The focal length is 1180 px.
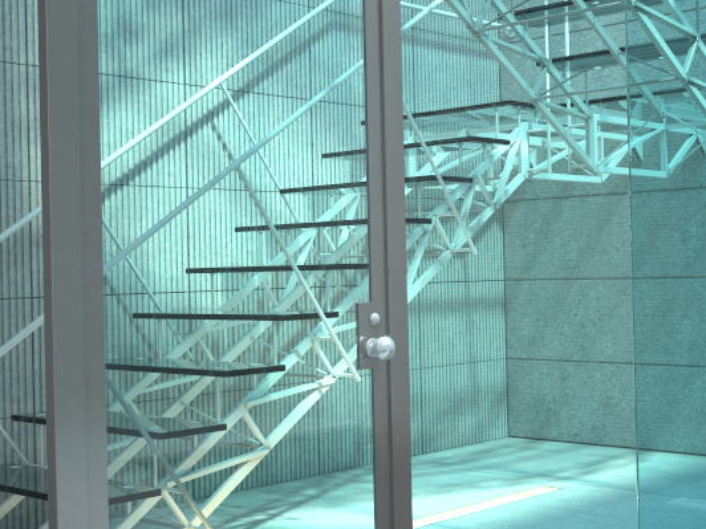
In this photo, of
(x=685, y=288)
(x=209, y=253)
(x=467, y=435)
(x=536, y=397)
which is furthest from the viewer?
(x=685, y=288)

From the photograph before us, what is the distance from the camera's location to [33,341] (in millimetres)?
4195

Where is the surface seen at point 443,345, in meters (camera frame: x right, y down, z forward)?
(0.21, 0.19, 2.72)

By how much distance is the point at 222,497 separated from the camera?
89.5 inches

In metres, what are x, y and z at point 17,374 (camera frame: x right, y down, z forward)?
(-1.14, 0.38, 4.16)

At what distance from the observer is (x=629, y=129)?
129 inches

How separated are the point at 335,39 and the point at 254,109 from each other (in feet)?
0.92

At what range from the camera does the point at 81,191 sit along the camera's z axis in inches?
81.7

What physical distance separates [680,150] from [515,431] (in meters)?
0.92

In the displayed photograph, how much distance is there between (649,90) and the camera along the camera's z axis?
3237mm

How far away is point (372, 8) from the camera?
258cm

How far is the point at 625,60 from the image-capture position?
3286mm

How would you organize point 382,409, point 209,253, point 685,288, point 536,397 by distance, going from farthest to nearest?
point 685,288 > point 536,397 > point 382,409 > point 209,253

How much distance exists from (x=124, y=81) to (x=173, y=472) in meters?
0.71

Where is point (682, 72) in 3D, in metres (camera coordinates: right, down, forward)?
(0.90, -0.53, 3.16)

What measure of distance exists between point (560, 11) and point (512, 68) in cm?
27

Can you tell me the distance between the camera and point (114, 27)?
213 cm

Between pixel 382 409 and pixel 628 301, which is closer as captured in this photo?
pixel 382 409

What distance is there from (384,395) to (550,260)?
0.69m

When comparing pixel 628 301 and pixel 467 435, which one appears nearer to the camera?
pixel 467 435

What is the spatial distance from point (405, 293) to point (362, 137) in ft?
1.18

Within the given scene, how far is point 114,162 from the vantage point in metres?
2.13
